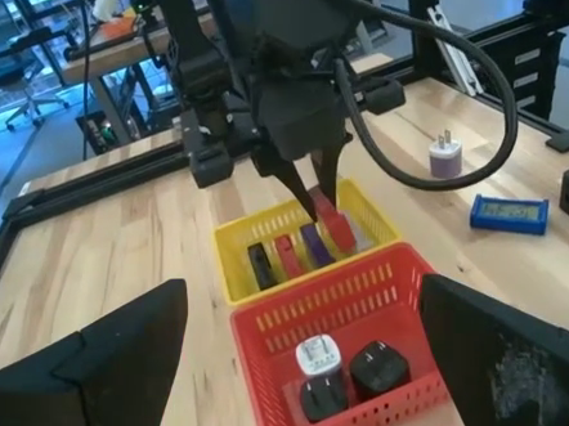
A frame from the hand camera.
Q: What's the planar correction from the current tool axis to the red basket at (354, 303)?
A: The alignment correction needed for the red basket at (354, 303) in the gripper's own frame is 0.058 meters to the right and 0.126 meters down.
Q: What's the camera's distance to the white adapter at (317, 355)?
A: I'd estimate 0.296 meters.
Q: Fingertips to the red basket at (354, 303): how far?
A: About 0.245 meters straight-line.
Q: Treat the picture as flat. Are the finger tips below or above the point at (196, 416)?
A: In the picture, the finger tips are above the point at (196, 416).
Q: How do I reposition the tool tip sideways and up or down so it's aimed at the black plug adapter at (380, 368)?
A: 0.061 meters to the right and 0.130 meters down, roughly.
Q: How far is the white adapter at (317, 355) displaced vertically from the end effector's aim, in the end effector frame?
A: Around 0.137 meters down, I think.
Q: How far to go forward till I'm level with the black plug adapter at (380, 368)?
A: 0.126 meters in the pointing direction.
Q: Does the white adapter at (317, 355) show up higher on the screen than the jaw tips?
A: No.
